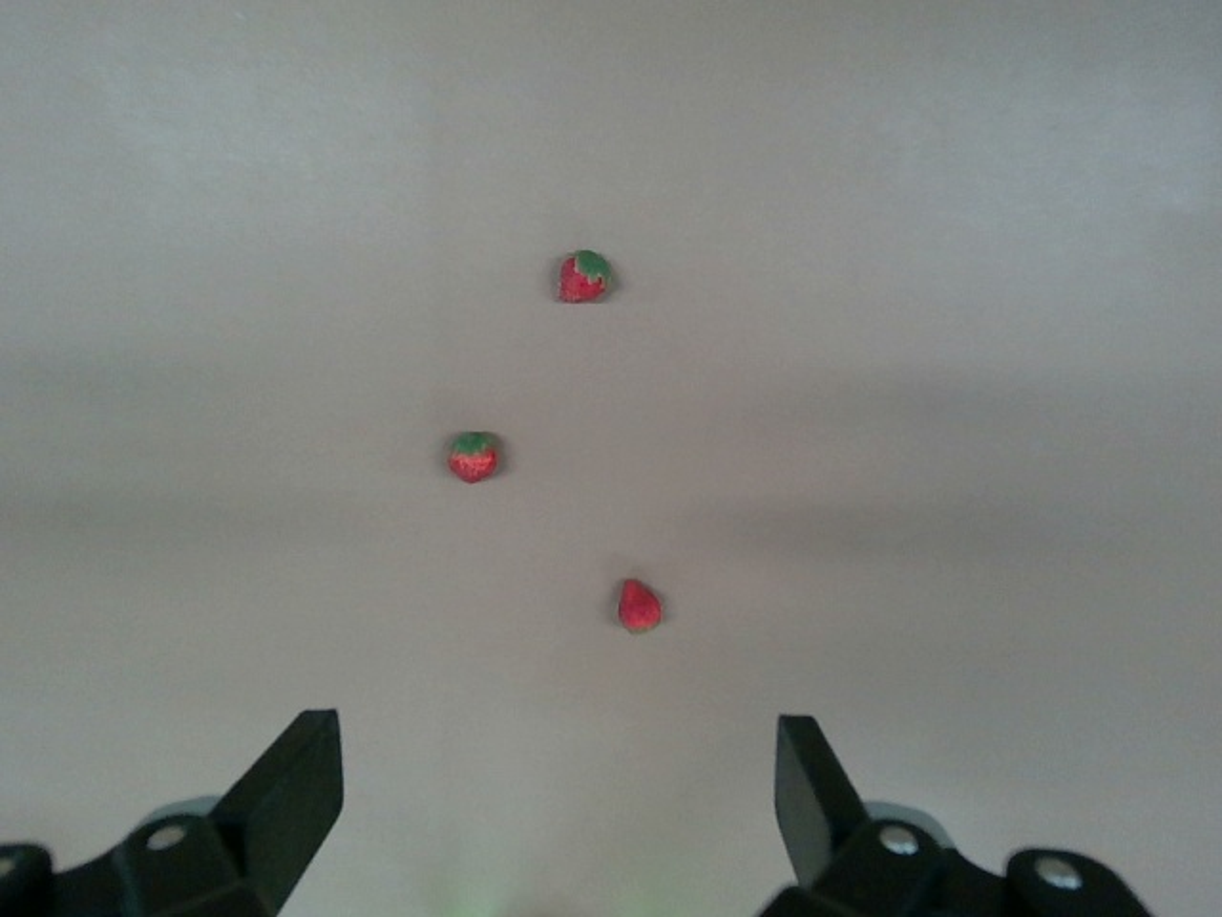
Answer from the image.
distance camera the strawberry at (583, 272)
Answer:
Around 45.7 cm.
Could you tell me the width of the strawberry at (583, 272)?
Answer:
Around 3.1 cm.
